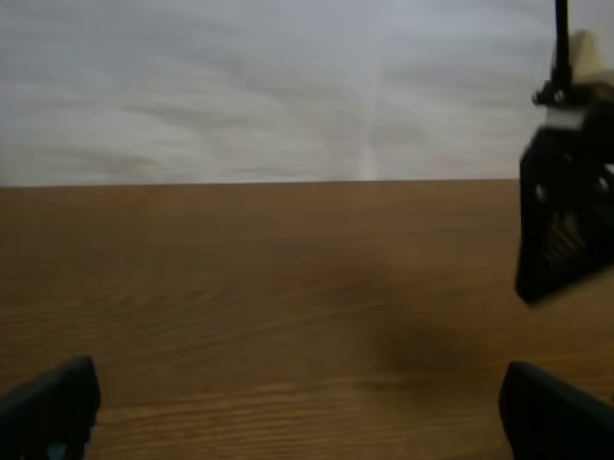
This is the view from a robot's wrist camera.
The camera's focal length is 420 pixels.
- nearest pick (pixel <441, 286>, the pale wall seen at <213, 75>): pixel <441, 286>
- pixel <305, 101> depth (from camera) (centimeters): 60.1
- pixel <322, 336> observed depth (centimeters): 36.5
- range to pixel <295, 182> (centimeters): 65.9
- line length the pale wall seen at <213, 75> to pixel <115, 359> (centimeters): 38.9
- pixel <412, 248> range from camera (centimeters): 51.1
